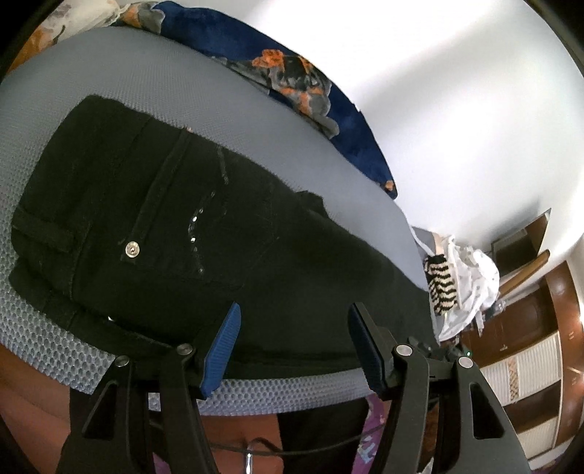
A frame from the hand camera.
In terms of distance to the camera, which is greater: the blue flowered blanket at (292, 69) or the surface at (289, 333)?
the blue flowered blanket at (292, 69)
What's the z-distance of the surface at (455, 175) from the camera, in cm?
72.0 cm
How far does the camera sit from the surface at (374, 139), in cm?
59.3 cm
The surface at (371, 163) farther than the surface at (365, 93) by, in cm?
11.1 cm
